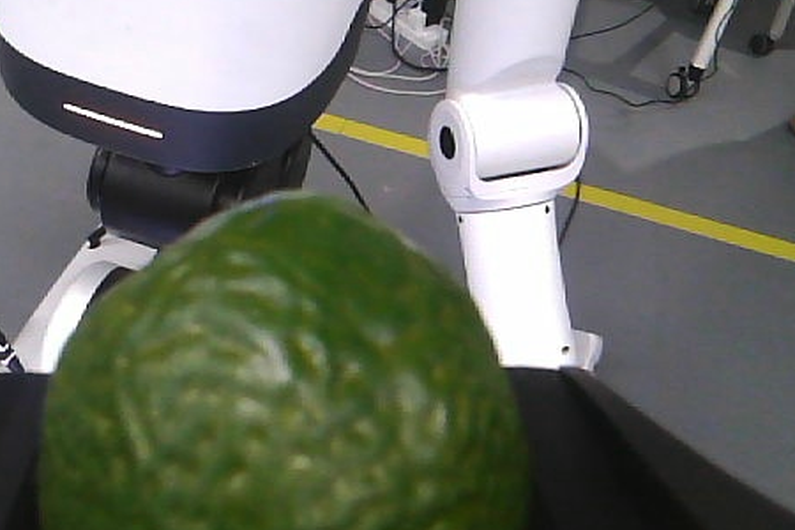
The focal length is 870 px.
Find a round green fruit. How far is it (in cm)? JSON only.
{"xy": [283, 467], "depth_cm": 7.7}
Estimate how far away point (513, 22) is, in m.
0.569
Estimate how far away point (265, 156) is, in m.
0.638
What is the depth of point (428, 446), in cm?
8.0
